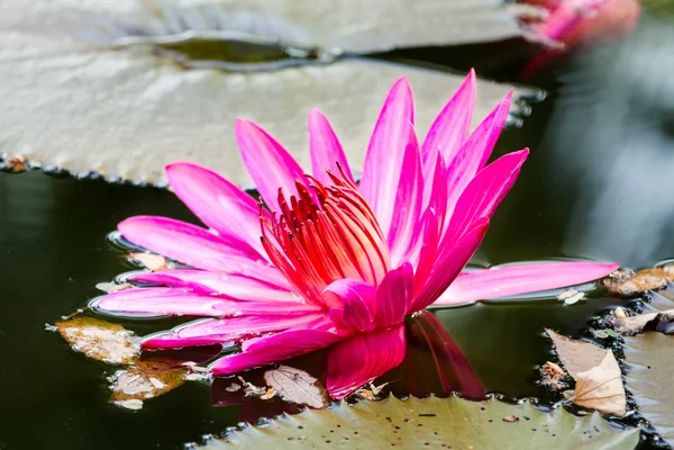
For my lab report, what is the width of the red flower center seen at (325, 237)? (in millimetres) 43 mm
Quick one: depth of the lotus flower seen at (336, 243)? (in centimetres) 38.3 cm
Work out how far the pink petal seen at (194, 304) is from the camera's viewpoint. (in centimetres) 39.7 cm
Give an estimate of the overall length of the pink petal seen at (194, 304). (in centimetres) 7.4 cm
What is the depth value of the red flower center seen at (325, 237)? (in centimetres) 38.3 cm
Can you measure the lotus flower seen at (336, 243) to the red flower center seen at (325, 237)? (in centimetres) 0.4 cm
